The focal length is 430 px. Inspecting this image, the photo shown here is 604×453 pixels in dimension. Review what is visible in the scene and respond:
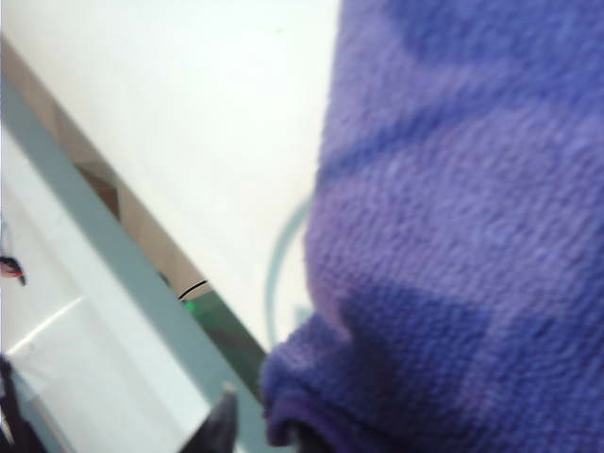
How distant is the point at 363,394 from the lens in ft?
0.28

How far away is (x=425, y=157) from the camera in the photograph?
69mm

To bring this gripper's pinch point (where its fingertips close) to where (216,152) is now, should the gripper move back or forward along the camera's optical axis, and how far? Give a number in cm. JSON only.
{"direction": "forward", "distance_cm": 2.4}

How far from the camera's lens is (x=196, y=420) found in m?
0.19

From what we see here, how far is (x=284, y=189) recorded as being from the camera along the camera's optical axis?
0.11 metres

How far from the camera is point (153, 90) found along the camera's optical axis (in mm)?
128

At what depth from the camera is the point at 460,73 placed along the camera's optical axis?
0.06 meters

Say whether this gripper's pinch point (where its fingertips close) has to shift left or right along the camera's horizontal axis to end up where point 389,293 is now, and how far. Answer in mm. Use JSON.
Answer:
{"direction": "right", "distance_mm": 24}

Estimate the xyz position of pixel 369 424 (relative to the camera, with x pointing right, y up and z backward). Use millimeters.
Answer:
(12, -40, -86)

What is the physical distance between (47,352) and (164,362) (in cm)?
14.9

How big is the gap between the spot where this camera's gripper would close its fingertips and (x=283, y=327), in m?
0.03

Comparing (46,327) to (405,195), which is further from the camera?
(46,327)

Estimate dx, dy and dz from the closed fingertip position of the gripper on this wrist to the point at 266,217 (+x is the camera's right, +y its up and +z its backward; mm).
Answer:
(-2, 39, -19)

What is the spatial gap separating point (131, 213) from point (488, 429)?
0.14 m

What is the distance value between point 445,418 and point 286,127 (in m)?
0.07

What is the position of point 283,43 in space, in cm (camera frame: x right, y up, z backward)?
(-0.5, 4.0, -9.4)

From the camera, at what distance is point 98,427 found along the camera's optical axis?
279 mm

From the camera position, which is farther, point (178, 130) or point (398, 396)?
point (178, 130)

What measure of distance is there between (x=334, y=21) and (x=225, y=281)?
0.08m

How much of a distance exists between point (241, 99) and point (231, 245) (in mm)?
44

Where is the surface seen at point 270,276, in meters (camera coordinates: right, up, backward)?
(-0.011, -0.015, -0.122)

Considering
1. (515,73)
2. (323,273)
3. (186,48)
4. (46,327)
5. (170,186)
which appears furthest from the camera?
(46,327)

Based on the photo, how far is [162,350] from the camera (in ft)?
0.64

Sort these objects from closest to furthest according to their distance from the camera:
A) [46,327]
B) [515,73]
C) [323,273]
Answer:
[515,73] → [323,273] → [46,327]

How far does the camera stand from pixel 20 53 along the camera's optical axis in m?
0.17

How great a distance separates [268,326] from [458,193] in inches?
3.13

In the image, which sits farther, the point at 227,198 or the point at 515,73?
the point at 227,198
